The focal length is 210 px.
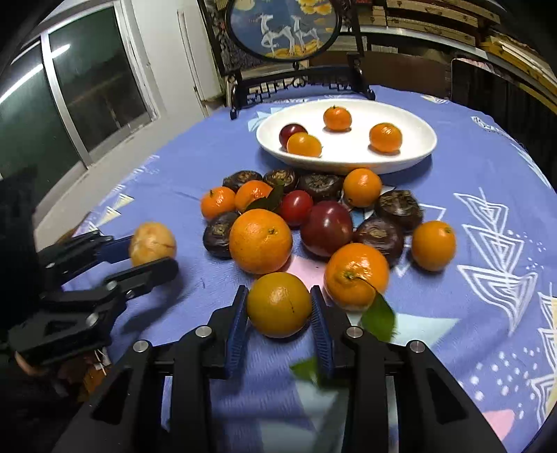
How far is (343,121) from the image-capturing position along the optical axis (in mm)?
278

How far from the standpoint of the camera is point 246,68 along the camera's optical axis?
122.4 centimetres

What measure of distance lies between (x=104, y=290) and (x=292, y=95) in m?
0.630

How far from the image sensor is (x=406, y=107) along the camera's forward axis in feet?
1.283

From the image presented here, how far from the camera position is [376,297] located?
0.107 m

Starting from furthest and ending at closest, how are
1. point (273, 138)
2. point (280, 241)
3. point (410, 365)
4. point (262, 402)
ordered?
point (273, 138) > point (280, 241) > point (262, 402) > point (410, 365)

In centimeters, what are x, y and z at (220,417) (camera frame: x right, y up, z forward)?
(-3.5, -10.5, 8.9)

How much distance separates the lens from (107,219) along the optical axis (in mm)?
272

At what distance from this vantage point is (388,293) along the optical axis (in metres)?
0.132

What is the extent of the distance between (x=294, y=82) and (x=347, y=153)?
40.6 cm

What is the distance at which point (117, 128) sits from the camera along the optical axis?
36.06 inches

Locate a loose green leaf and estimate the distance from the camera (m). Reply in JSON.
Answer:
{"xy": [377, 317], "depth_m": 0.105}

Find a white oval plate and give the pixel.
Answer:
[411,153]

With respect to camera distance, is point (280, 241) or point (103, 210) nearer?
point (280, 241)

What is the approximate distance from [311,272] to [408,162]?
14.8cm

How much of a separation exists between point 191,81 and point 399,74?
1.347 m

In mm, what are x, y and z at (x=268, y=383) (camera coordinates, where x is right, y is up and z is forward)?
(-7, -84, 104)

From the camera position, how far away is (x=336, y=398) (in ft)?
0.289

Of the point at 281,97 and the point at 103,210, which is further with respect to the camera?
the point at 281,97

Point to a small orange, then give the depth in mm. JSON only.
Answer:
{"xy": [279, 304], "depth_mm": 105}
